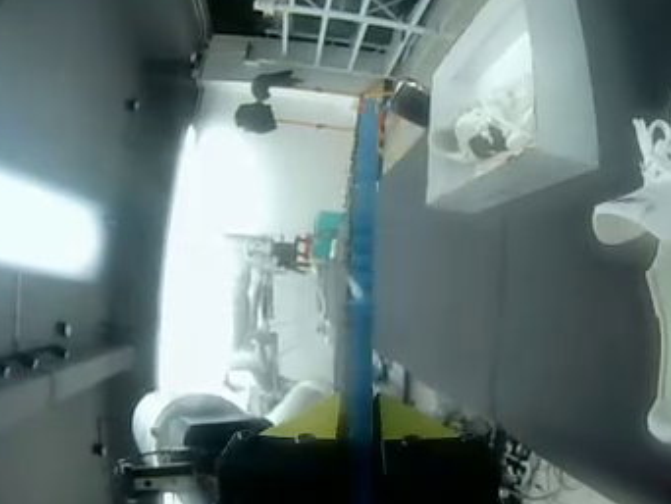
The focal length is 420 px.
[request] Compute the depth of the point at 163,228 in camera coordinates. (Unit: m) Digits only.
[reply] 4.33
[request] Find the difference in distance from the camera, the point at 34,414 versus the point at 660,142. (Unit: m) Digits only.
[reply] 2.35
[request] Would you say the point at 424,344 lies more than 2.4 meters from where the camera is?
[reply] No
[request] Is the point at 426,122 at less than 0.5 meters from the camera?
[reply] No
[request] Work out how far the point at 369,55 is from the camera's viewpoint. (Unit: m) Digits only.
[reply] 4.70
[request] What is the depth value of the point at 617,485, in m? Digits only.
[reply] 0.32
[request] Checking: how far is the point at 660,142 from the point at 163,228, in m? Digits only.
[reply] 4.64
[request] Could you tell me how far apart the point at 369,55 and the point at 617,485 really are, in m? Digits only.
[reply] 5.14
